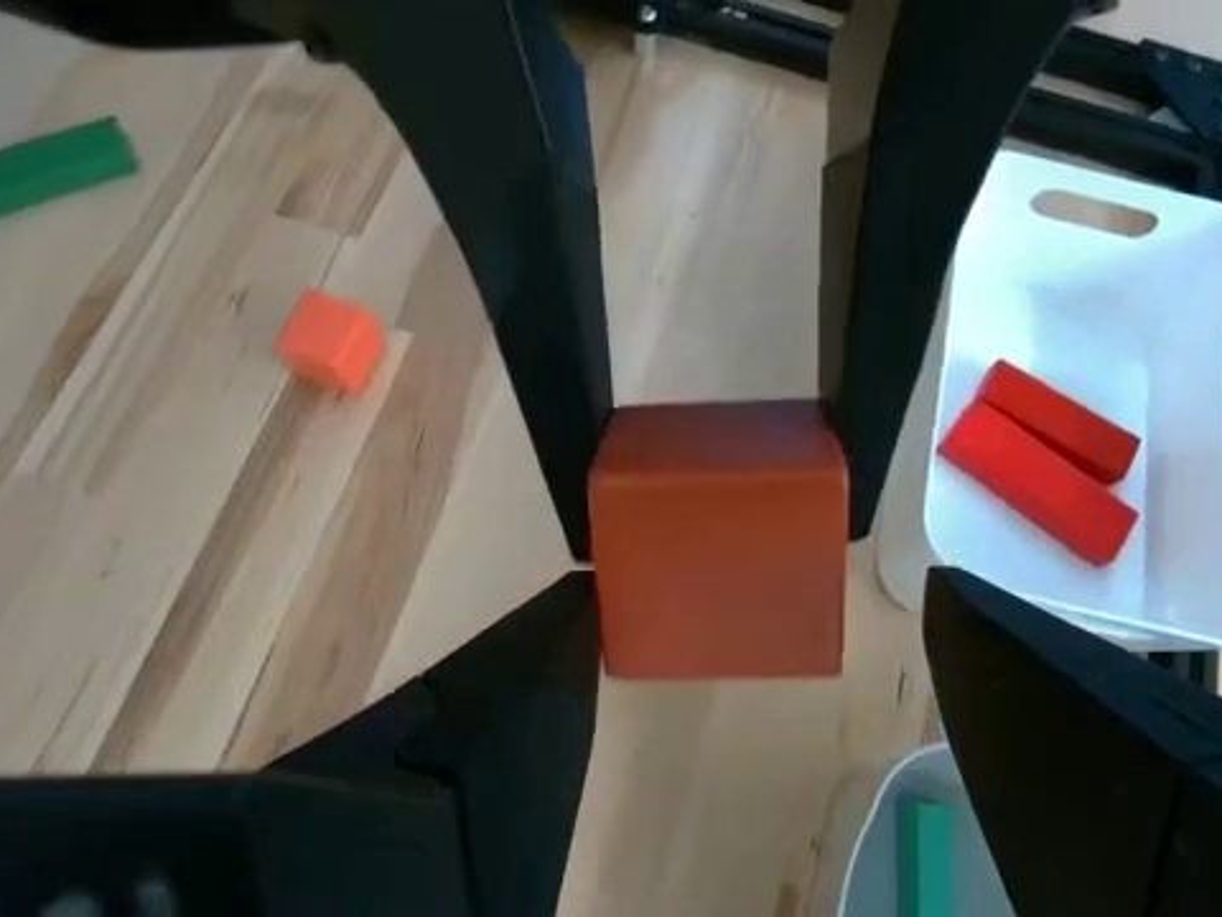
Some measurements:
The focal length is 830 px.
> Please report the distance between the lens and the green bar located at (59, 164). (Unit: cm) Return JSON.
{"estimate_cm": 38.2}
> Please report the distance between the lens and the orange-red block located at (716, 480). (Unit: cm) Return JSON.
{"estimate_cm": 10.1}
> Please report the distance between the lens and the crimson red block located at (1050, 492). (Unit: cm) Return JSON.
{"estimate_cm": 38.1}
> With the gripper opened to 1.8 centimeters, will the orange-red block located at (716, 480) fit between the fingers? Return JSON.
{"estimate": false}
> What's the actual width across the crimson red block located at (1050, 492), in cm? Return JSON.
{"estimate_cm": 3.3}
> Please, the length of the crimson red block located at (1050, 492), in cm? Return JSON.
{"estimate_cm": 9.3}
